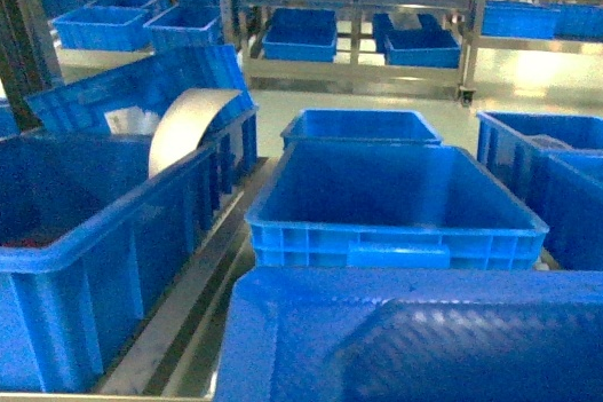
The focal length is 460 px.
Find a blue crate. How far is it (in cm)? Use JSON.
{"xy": [438, 197], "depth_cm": 88.1}
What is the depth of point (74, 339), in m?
0.430
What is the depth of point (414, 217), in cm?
89.5
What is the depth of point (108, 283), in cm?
47.9
